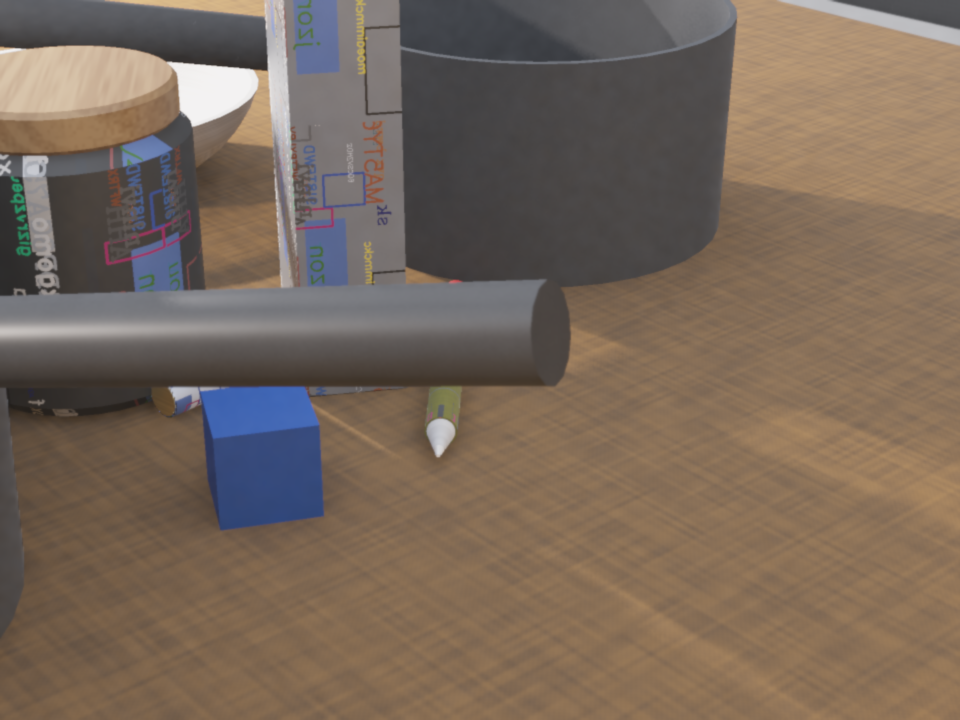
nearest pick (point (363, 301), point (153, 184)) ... point (363, 301)
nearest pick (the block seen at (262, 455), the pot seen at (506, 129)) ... the block
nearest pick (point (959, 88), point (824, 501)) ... point (824, 501)
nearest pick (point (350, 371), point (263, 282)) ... point (350, 371)
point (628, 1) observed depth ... 31.7 inches
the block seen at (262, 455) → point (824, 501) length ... 7.1 inches
